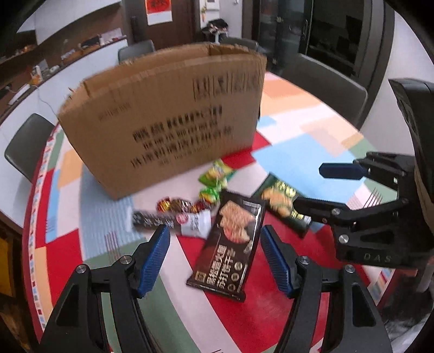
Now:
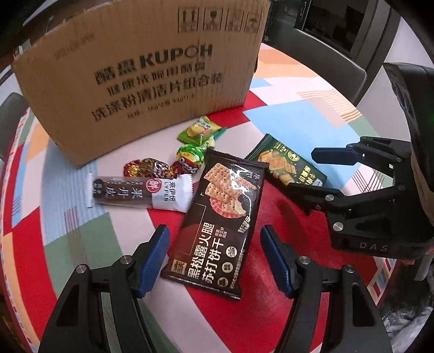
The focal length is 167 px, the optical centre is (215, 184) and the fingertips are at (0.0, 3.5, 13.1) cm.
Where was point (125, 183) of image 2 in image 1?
[159, 216]
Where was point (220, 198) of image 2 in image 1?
[231, 228]
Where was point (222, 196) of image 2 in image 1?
[232, 226]
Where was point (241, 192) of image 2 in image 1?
[247, 222]
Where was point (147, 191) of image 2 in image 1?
[177, 222]
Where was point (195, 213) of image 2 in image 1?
[213, 238]
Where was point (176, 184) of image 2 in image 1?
[198, 217]
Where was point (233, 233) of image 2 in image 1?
[240, 253]
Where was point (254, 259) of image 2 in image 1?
[257, 272]
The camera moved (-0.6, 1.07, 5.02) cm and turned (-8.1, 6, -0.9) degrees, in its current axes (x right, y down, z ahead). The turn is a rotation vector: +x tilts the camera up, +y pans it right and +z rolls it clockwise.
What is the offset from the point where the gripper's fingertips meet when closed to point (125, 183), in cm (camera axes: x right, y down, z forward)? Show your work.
In image 1: (159, 216)
Lens distortion: too large to triangulate
Estimated depth ≈ 12.8 cm
Right of the camera ≈ -7.7 cm
Down from the camera ≈ -0.1 cm
From the fingertips = (right, down, depth) - fingertips = (-7.7, -0.1, 12.8) - (0.0, 3.5, 13.1) = (-7.7, -3.6, -0.3) cm
Between the fingers? no
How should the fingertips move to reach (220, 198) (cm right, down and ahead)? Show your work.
In image 1: (231, 228)
Lens distortion: small
With the camera's turn undone = (231, 228) rotated by (8.1, -6, 0.9) degrees = (213, 203)
Shift in x = 213 - 220 = -7 px, too small to triangulate
Estimated depth ≈ 13.0 cm
Right of the camera = (x - centre x) × depth / focal length = (220 - 215) × 13.0 / 167 = 0.4 cm
Down from the camera = (y - centre y) × depth / focal length = (198 - 184) × 13.0 / 167 = 1.1 cm
From the fingertips = (right, down, depth) - fingertips = (0.4, 1.1, 13.0) - (0.0, 3.5, 13.1) = (0.4, -2.4, -0.1) cm
Between the fingers? no
